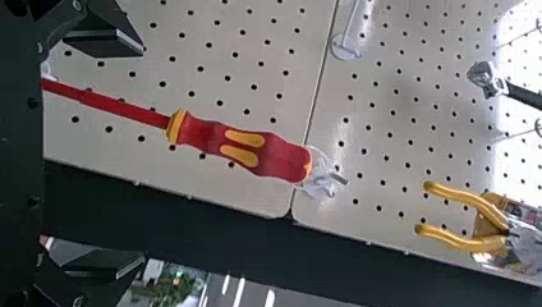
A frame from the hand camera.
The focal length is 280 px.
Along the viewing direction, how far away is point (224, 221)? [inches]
11.3 inches

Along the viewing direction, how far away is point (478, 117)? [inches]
14.5 inches

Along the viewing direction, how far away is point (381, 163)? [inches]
12.5 inches

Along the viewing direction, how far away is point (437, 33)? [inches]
14.9 inches

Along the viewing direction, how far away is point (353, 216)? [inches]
11.7 inches

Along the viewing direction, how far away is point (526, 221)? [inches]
11.1 inches

